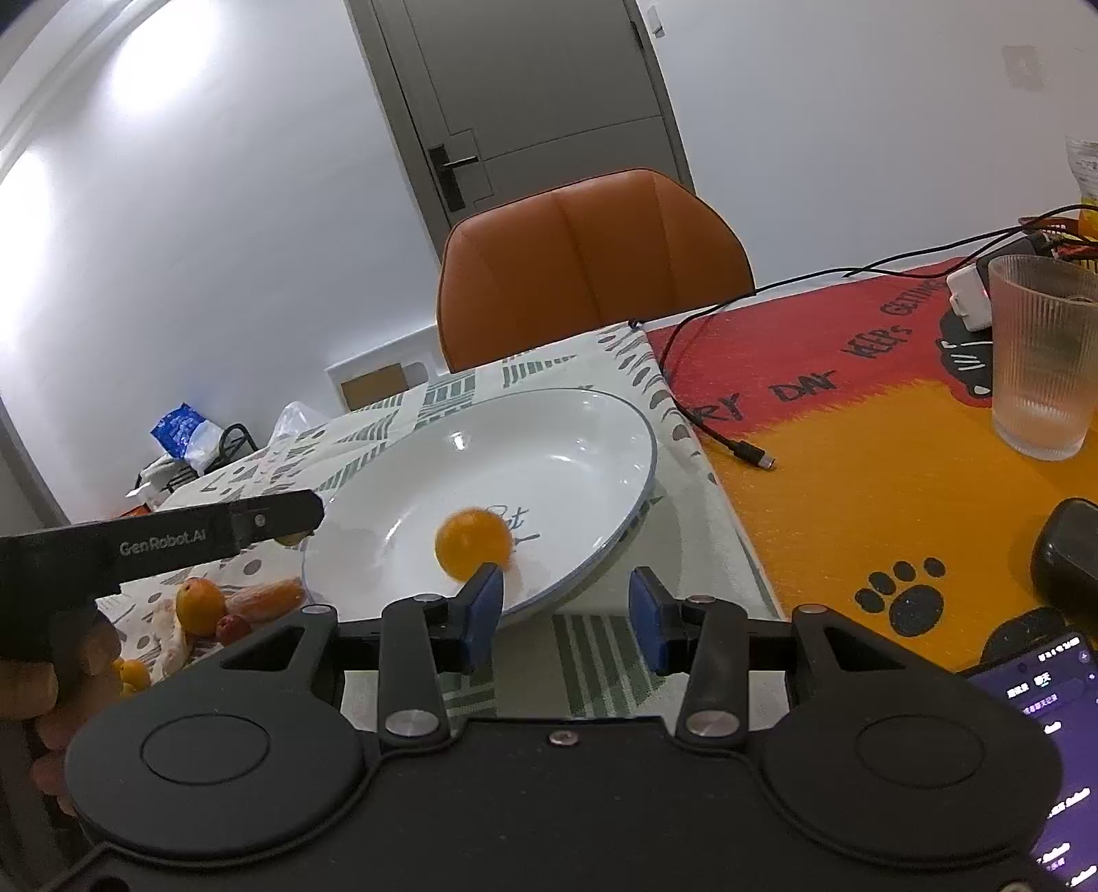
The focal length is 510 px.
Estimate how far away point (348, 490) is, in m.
0.318
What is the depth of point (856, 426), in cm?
28.3
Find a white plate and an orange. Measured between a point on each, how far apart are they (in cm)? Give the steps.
White plate: pixel (562, 462), depth ≈ 31.6 cm
Orange: pixel (474, 537), depth ≈ 23.8 cm
Offset across the image ≈ 5.3 cm
Depth offset = 31.6 − 23.8 = 7.8 cm
Distance = √(offset across the image² + depth offset²) = √(5.3² + 7.8²) = 9.4 cm
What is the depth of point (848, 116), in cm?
64.4
